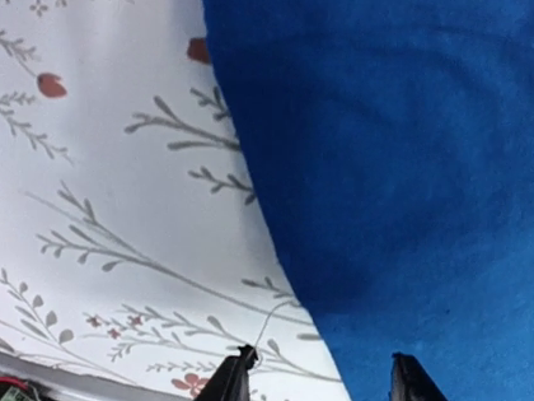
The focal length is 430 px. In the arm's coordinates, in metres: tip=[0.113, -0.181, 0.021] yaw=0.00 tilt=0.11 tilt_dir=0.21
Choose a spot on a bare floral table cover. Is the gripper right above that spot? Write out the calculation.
Bare floral table cover: pixel (92, 237)
Going straight down, the gripper lands at: (313, 317)
Offset right in the image: about -0.055 m
Offset up in the image: about 0.027 m
Image right, in the arm's axes = (cos(yaw), sin(yaw)) = (cos(0.00), sin(0.00)) = (1.000, 0.000)
Image up, in the arm's axes = (-sin(yaw), cos(yaw)) = (0.000, 1.000)
Move = offset right * image right + offset up * image up = -0.055 * (1.000, 0.000) + 0.027 * (0.000, 1.000) = (-0.055, 0.027) m
New position = tip + move = (0.113, -0.181) + (-0.055, 0.027) = (0.058, -0.154) m
Distance to move = sqrt((-0.055)^2 + 0.027^2) = 0.061 m
Lined up (within 0.02 m)? 0.061 >= 0.02, so no
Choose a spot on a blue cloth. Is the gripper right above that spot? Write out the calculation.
Blue cloth: pixel (468, 49)
Going straight down, the gripper lands at: (313, 317)
Offset right in the image: about 0.033 m
Offset up in the image: about 0.071 m
Image right, in the arm's axes = (cos(yaw), sin(yaw)) = (cos(0.00), sin(0.00)) = (1.000, 0.000)
Image up, in the arm's axes = (-sin(yaw), cos(yaw)) = (0.000, 1.000)
Move = offset right * image right + offset up * image up = 0.033 * (1.000, 0.000) + 0.071 * (0.000, 1.000) = (0.033, 0.071) m
New position = tip + move = (0.113, -0.181) + (0.033, 0.071) = (0.146, -0.110) m
Distance to move = sqrt(0.033^2 + 0.071^2) = 0.078 m
Lined up (within 0.02 m)? 0.078 >= 0.02, so no
